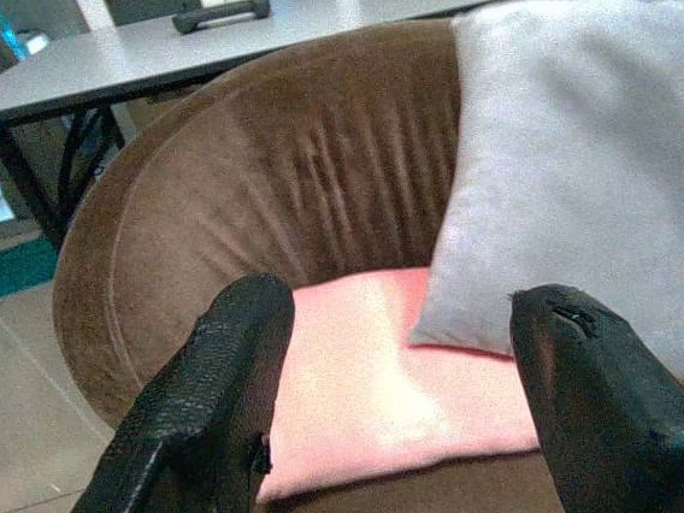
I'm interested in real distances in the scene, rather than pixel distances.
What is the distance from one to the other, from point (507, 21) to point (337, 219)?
0.327m

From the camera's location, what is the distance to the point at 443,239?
0.492m

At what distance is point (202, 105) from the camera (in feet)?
2.196

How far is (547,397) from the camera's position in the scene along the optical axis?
8.3 cm

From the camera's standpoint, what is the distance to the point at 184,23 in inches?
39.23

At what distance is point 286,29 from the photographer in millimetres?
871

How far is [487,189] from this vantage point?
47.7 centimetres

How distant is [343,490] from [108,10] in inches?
51.35

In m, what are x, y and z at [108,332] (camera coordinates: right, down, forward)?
(-0.250, 0.082, 0.531)

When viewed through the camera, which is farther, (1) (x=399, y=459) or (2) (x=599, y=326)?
(1) (x=399, y=459)

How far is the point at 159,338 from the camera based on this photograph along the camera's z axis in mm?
557

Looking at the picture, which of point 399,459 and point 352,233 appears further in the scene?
point 352,233

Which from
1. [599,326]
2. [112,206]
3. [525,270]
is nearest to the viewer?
[599,326]

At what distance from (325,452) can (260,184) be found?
1.201ft

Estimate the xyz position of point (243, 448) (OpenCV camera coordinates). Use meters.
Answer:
(-0.014, 0.028, 0.071)

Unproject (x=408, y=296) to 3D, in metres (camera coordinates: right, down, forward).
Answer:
(0.078, 0.047, 0.564)

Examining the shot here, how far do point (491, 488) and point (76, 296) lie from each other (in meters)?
0.481

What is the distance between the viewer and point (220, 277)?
0.630 metres

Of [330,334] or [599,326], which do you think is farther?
[330,334]

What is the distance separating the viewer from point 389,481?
49.7cm

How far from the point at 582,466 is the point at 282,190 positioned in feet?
2.069

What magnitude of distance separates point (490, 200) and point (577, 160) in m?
0.091

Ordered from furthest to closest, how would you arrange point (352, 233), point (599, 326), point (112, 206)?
point (352, 233) > point (112, 206) > point (599, 326)
